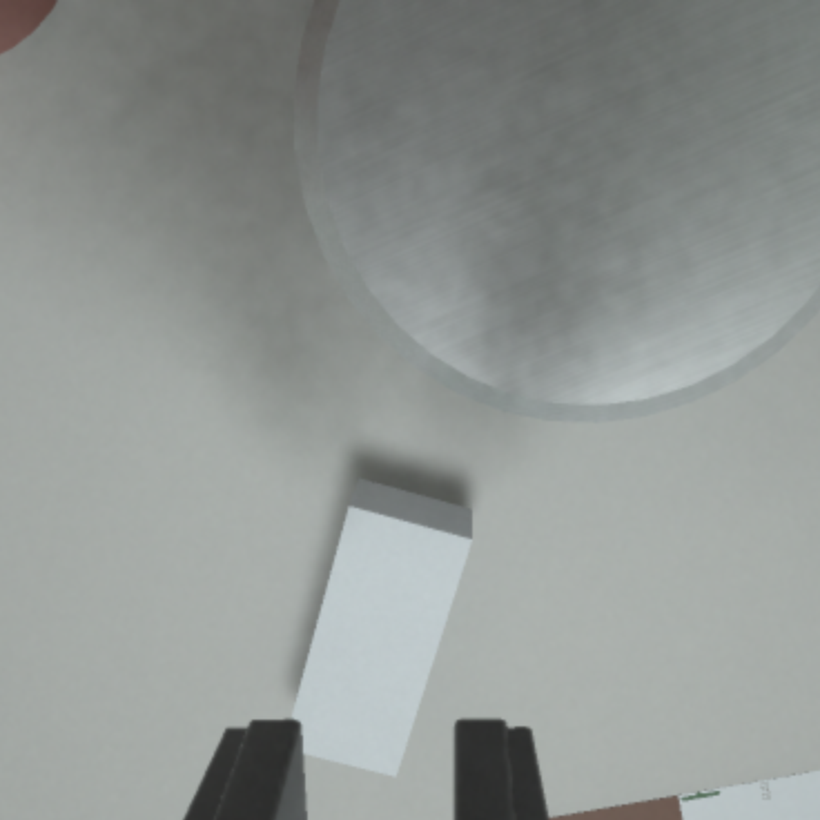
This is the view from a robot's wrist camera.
How far is the block near (379, 625) in front of your fingers, counting only the gripper's forward direction?

5.2 cm

How much up or down, in gripper terms, separates the jaws' aim from pixel (694, 159)?

7.6 cm up

how much distance between gripper fingers and pixel (535, 671)

7.7 cm

Left or right: which way must the jaws travel to line up with pixel (694, 159)?

right

